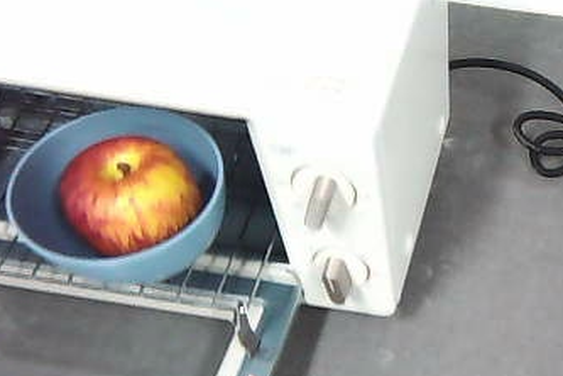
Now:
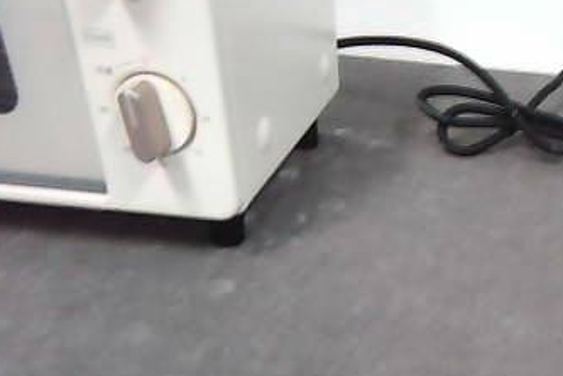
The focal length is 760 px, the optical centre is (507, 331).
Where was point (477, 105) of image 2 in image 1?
[562, 132]
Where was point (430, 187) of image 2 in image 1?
[524, 224]
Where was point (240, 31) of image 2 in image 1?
[401, 202]
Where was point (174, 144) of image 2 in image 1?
[356, 286]
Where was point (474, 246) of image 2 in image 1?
[558, 303]
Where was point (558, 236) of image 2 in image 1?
out of view
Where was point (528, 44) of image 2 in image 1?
out of view
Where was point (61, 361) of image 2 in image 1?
out of view
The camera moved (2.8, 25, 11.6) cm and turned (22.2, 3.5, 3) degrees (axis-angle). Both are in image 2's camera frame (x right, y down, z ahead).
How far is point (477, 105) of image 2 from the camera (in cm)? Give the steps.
Match in image 1: (562, 132)
Lens distortion: small
Corrected for the turn = (562, 132) rotated by (-22.2, -3.5, -3) degrees = (512, 430)
Parallax in y = 430 − 105 = 325 px
Pixels from centre = 430 − 331 = 99 px
Depth = (focal length × move down − pixels from centre × move ahead) ÷ parallax = (760 × 25 − 99 × 11.6) ÷ 325 = (19000 − 1148.4) ÷ 325 = 17851.6 ÷ 325 = 54.9 cm
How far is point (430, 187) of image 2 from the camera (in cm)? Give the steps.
Match in image 1: (524, 224)
Lens distortion: small
Corrected for the turn = (524, 224) rotated by (-22.2, -3.5, -3) degrees = (479, 524)
Parallax in y = 524 − 187 = 337 px
Pixels from centre = 524 − 331 = 193 px
Depth = (focal length × move down − pixels from centre × move ahead) ÷ parallax = (760 × 25 − 193 × 11.6) ÷ 337 = (19000 − 2238.8) ÷ 337 = 16761.2 ÷ 337 = 49.7 cm
